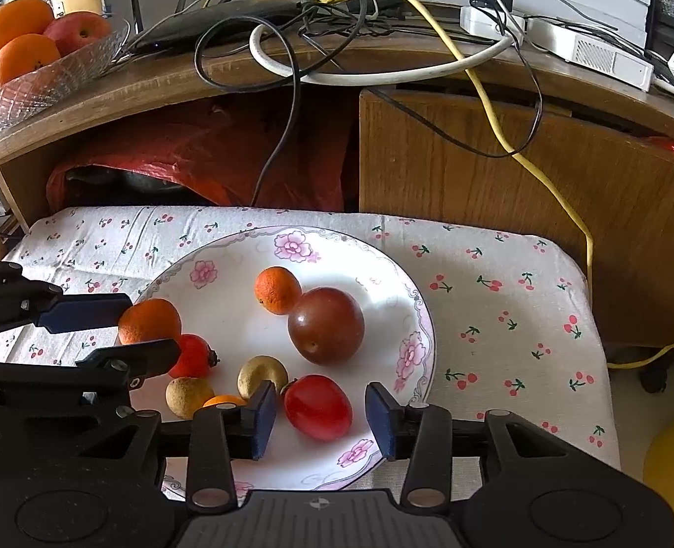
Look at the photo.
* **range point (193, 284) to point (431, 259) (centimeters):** 16.6
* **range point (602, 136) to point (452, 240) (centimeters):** 14.7
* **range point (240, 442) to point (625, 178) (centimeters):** 31.0
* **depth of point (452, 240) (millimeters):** 262
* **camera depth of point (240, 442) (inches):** 3.4
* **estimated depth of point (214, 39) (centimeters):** 27.3
